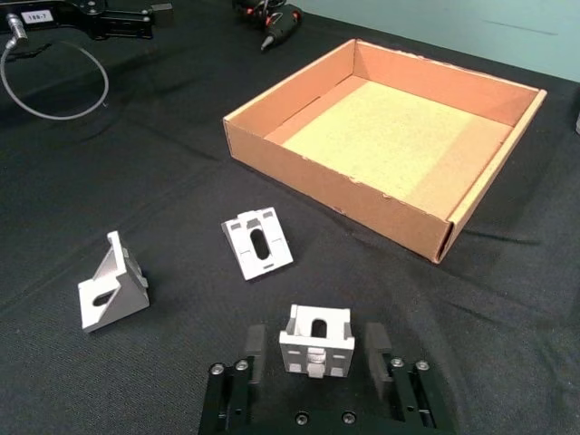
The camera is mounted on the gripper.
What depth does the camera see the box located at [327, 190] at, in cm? about 27 centimetres
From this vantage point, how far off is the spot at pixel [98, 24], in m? about 0.31 metres
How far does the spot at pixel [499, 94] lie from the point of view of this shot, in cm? about 33 centimetres
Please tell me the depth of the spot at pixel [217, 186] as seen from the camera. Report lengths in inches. about 12 inches
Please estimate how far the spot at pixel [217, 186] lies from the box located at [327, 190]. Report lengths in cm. about 10 centimetres
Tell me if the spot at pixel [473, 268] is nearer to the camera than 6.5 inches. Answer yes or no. no
